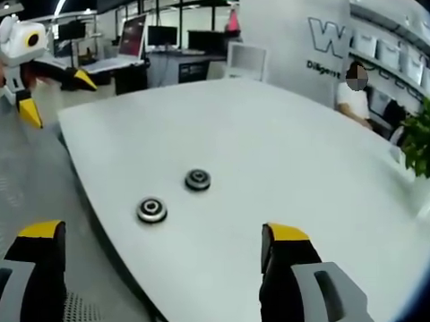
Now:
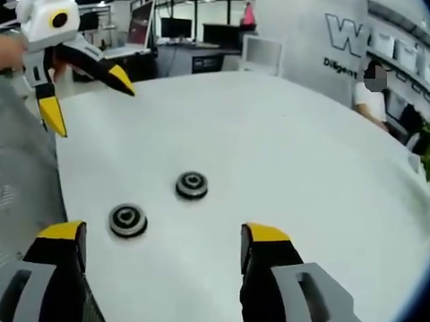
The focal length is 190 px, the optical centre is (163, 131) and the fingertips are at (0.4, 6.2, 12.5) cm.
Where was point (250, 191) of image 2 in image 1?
[246, 184]
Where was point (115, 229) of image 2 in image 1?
[142, 217]
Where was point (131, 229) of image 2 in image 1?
[155, 216]
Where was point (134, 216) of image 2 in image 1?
[157, 206]
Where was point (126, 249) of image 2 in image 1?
[152, 234]
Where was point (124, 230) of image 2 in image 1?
[149, 217]
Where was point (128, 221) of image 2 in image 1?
[153, 210]
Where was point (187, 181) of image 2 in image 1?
[194, 176]
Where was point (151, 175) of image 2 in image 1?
[158, 172]
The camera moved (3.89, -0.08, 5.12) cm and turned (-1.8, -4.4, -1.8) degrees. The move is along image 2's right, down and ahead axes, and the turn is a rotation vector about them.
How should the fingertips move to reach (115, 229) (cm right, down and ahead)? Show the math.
Match in image 1: (142, 217)
Lens distortion: too large to triangulate
Depth by eye ~ 18.1 cm
Right of the camera ~ -5.2 cm
Down from the camera ~ 10.6 cm
Offset = (right, down, depth) - fingertips = (-5.2, 10.6, 18.1) - (0.4, 6.2, 12.5) = (-5.6, 4.4, 5.6) cm
If I closed now, would that point be between the fingertips? no
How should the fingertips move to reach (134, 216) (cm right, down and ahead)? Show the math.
Match in image 1: (157, 206)
Lens distortion: small
Without the rotation = (157, 206) rotated by (1.8, 4.4, 1.8) degrees = (169, 199)
Disparity in x = 169 - 134 = 35 px
Pixels from centre = 169 - 163 = 6 px
Depth = (focal length * move right - pixels from centre * move ahead) / disparity = (190 * 3.89 - 6 * 5.12) / 35 = (739.1 - 30.72) / 35 = 708.38 / 35 = 20.2 cm
Right of the camera ~ -3.3 cm
Down from the camera ~ 9.9 cm
Offset = (right, down, depth) - fingertips = (-3.3, 9.9, 20.2) - (0.4, 6.2, 12.5) = (-3.7, 3.7, 7.7) cm
If I closed now, would that point be between the fingertips? no
